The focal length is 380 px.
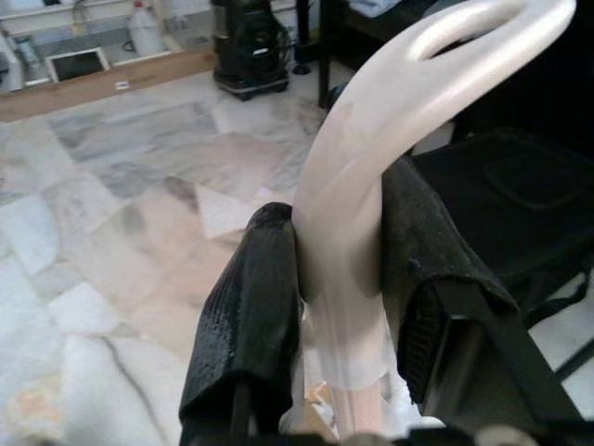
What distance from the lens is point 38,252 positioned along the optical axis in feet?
3.563

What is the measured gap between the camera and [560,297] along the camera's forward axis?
91.0 centimetres

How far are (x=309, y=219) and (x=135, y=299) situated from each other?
39.35 inches

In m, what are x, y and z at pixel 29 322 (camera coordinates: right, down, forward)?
(-0.659, 0.254, 0.927)

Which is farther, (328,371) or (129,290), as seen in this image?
(129,290)

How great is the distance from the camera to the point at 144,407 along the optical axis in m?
0.789

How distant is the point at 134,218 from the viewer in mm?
1169

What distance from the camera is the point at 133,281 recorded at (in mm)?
1001

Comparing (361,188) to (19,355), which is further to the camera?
(19,355)

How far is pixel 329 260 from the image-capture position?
7.6 centimetres

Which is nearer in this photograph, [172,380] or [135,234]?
[172,380]

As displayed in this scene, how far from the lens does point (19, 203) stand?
1.239 metres

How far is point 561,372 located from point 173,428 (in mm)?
792

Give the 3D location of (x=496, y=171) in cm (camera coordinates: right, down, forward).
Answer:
(47.3, -11.4, 89.4)

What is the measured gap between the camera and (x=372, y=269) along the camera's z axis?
78 millimetres

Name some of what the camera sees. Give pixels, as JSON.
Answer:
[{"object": "dustpan handle", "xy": [371, 159]}]
